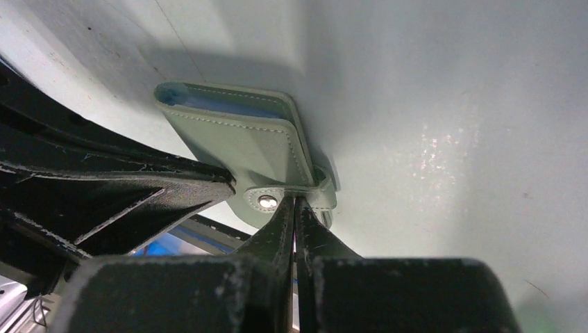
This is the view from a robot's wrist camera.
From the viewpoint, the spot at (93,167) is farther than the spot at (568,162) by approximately 5cm.
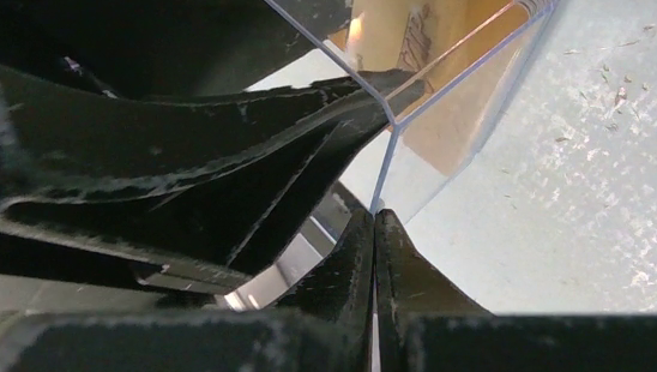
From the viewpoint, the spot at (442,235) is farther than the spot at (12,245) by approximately 17cm.
